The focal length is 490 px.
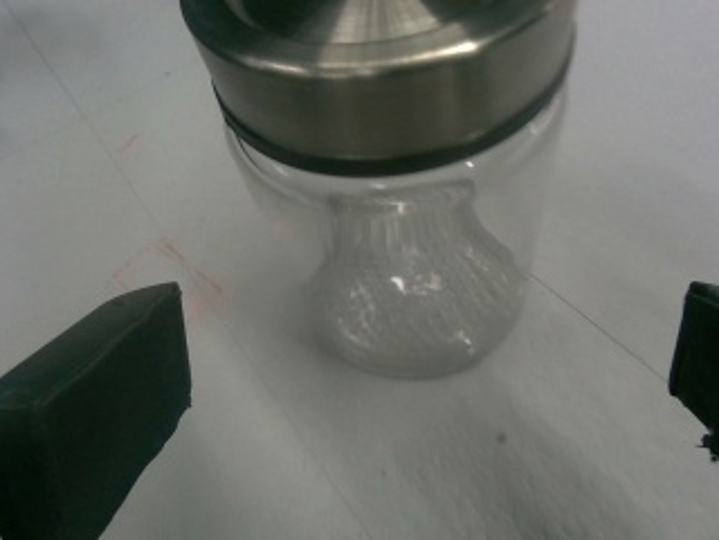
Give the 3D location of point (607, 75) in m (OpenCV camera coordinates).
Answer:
(0.114, -0.089, 0.217)

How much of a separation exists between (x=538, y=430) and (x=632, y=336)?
1.70 inches

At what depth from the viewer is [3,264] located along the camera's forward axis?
0.685 feet

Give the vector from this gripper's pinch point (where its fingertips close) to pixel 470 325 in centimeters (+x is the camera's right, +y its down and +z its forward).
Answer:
(2.2, 0.9, 4.5)

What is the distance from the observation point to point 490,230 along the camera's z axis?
7.00 inches

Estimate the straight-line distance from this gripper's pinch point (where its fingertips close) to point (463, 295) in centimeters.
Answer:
5.6

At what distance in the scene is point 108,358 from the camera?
6.8cm

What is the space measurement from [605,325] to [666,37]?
167 millimetres

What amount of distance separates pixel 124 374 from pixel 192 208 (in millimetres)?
149

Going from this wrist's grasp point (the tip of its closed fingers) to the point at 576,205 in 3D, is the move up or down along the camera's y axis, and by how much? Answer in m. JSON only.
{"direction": "up", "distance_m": 0.032}

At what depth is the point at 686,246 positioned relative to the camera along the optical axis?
0.525 feet

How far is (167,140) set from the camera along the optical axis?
0.786ft

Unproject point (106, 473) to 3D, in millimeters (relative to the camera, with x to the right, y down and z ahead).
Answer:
(-34, 27, 66)

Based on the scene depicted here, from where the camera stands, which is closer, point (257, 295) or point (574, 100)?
point (257, 295)

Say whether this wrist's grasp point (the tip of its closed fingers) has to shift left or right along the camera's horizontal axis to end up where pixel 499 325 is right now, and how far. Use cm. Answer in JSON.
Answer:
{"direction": "right", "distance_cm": 3.1}

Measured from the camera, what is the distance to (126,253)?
0.659 feet

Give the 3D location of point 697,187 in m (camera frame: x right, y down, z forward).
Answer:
(0.125, -0.030, 0.173)

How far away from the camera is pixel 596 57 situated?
226 millimetres

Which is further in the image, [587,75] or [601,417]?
[587,75]

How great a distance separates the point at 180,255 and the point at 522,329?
13.2cm

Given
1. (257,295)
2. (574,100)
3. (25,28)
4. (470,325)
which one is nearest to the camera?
(470,325)

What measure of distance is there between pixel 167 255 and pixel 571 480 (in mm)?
162

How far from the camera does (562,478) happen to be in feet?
0.416

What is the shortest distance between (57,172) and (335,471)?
199 millimetres

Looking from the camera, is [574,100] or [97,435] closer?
[97,435]

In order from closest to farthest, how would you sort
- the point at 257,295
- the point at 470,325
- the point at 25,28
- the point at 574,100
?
the point at 470,325
the point at 257,295
the point at 574,100
the point at 25,28

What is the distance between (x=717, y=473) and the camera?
0.397 ft
